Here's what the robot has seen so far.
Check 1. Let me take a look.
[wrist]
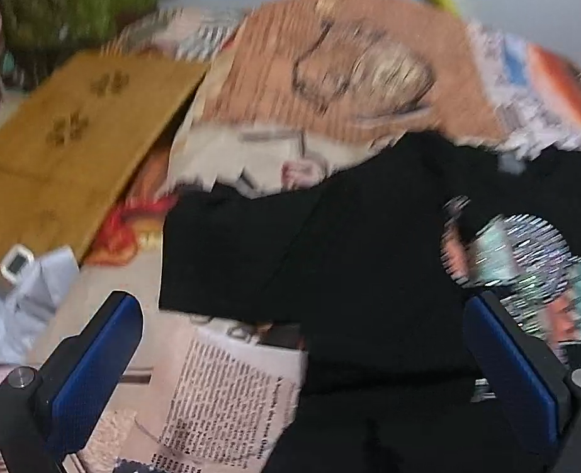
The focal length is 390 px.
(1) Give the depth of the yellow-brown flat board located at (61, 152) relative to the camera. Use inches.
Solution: approx. 19.5 inches
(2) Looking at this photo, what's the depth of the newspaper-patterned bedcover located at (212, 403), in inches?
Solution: approx. 9.6 inches
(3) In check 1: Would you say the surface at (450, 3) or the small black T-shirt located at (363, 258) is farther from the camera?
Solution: the surface at (450, 3)
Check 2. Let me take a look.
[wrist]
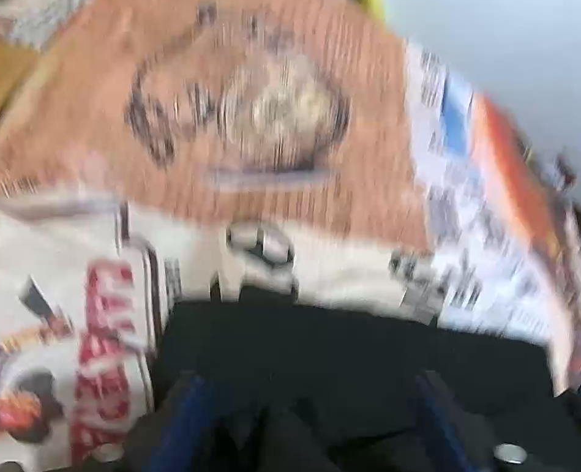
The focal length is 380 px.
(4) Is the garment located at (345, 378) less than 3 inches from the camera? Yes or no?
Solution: no
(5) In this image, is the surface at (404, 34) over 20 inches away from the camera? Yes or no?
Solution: yes
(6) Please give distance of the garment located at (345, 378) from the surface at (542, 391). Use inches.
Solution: approx. 7.0 inches
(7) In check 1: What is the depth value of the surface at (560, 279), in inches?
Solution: approx. 10.0 inches
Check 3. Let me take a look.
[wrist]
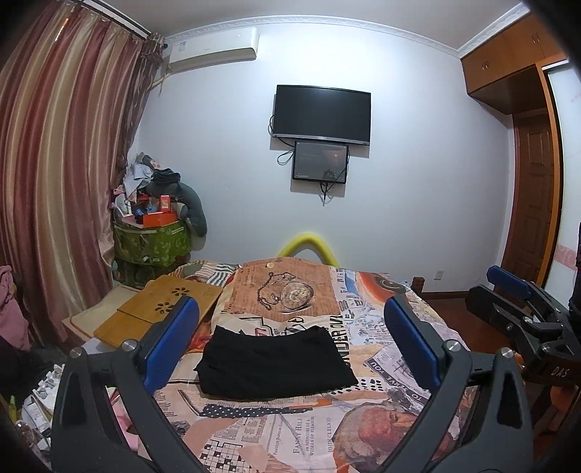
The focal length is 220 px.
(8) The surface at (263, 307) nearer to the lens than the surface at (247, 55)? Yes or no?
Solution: yes
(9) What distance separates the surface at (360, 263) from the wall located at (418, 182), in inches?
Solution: approx. 32.9 inches
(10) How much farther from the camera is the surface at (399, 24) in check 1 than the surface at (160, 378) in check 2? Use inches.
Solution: 14.8 inches
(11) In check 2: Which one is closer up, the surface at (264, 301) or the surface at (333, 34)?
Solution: the surface at (264, 301)
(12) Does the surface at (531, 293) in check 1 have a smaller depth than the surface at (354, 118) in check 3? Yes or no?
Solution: yes
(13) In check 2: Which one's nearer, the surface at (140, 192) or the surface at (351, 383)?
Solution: the surface at (351, 383)
